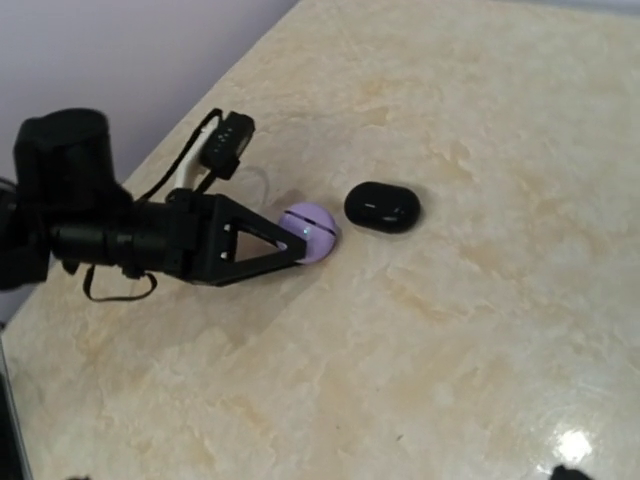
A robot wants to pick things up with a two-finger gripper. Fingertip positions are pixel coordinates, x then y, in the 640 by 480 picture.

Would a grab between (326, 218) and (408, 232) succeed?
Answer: No

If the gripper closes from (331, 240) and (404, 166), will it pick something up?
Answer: No

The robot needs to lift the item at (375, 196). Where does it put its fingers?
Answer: [[354, 256], [426, 175]]

